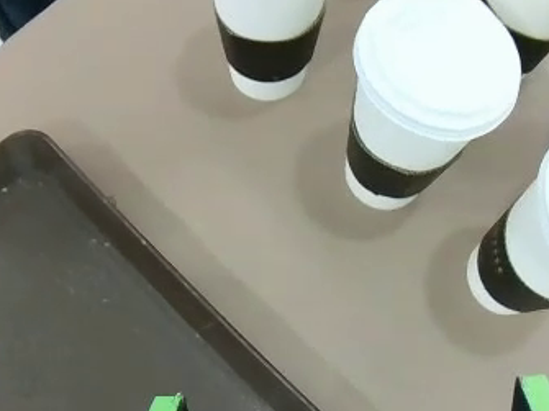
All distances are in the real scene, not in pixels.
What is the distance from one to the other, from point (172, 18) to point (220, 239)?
0.660 ft

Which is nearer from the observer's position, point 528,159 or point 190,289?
point 190,289

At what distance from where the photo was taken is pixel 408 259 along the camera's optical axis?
426mm

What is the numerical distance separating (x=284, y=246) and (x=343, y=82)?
145 millimetres

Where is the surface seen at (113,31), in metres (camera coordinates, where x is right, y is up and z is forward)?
(-0.137, 0.150, 0.483)

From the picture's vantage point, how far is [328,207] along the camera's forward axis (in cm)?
43.7

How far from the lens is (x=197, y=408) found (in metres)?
0.383

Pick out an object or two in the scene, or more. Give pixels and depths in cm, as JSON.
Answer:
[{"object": "tray", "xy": [64, 357], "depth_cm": 39.0}]

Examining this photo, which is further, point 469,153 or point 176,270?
point 469,153

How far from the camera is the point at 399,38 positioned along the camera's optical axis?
11.36 inches

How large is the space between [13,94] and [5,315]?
187 millimetres

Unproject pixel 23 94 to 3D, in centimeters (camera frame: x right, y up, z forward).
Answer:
(-20.9, 9.4, 46.2)

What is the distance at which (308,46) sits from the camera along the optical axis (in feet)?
1.324

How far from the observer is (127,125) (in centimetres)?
45.4

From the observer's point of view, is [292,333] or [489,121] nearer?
[489,121]

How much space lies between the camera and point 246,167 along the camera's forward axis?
44.6 centimetres

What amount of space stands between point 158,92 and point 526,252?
0.994ft

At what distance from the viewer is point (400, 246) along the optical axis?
0.429 m
